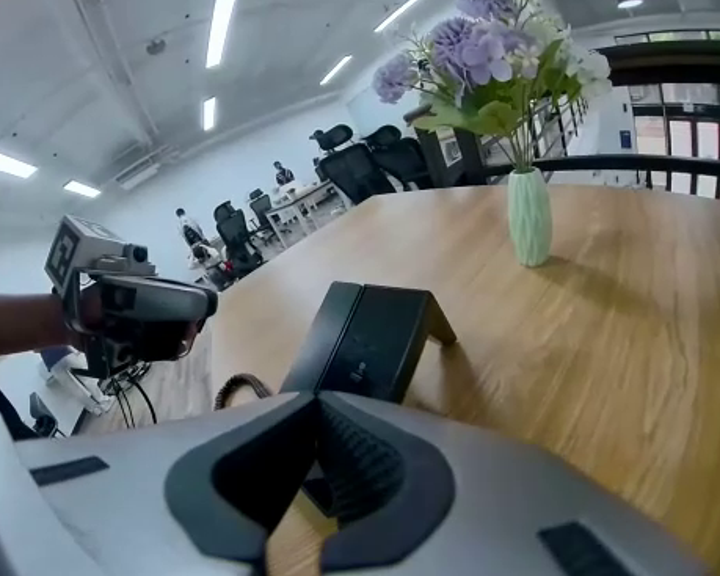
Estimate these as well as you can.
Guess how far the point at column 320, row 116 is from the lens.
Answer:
4.68 m
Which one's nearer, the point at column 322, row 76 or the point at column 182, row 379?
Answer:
the point at column 182, row 379
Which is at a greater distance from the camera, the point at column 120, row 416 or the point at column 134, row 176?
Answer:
the point at column 134, row 176
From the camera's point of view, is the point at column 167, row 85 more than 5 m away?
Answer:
no
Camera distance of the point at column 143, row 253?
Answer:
0.19 m
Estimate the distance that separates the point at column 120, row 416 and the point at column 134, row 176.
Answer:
4.12 m
